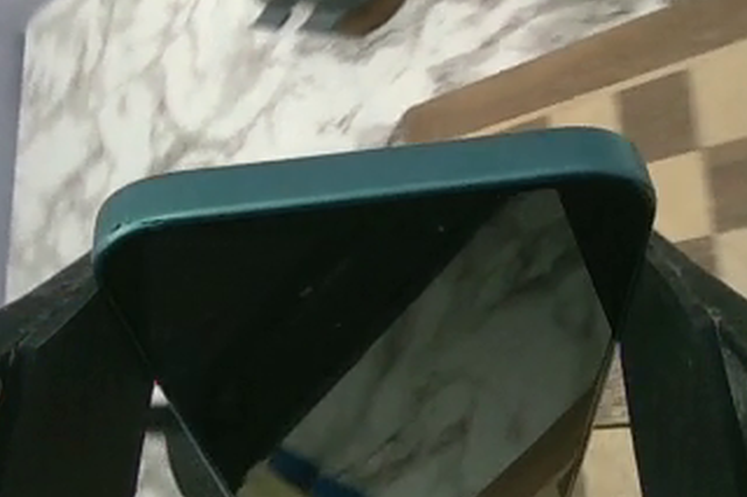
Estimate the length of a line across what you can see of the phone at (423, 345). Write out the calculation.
Actual size ≈ 6.6 cm
Edges: (154, 377), (620, 323)
Size in pixels = √((620 − 154)² + (377 − 323)²) = 469 px
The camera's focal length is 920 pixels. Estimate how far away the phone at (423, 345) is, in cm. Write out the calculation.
Distance from the camera = focal length × actual size ÷ size in pixels = 920 × 6.6 ÷ 469 = 12.9 cm
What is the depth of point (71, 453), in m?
0.10
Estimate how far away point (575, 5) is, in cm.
39.4
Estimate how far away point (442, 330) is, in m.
0.13
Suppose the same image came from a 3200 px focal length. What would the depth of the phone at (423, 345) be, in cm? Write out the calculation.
Distance from the camera = focal length × actual size ÷ size in pixels = 3200 × 6.6 ÷ 469 = 45.0 cm
